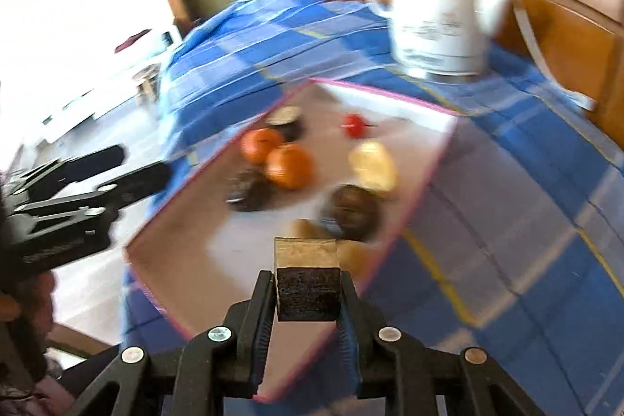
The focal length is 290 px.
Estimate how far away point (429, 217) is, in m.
0.225
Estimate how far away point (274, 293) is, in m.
0.107
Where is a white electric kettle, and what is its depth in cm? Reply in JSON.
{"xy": [444, 25], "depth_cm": 28.5}
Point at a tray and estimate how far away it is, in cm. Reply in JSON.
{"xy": [198, 256], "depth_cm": 24.2}
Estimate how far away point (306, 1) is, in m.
0.752
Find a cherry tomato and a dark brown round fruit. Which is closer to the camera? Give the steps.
Cherry tomato: at (355, 127), depth ≈ 28.6 cm
Dark brown round fruit: at (350, 214), depth ≈ 21.0 cm
Depths: 21.0 < 28.6
Closer: dark brown round fruit
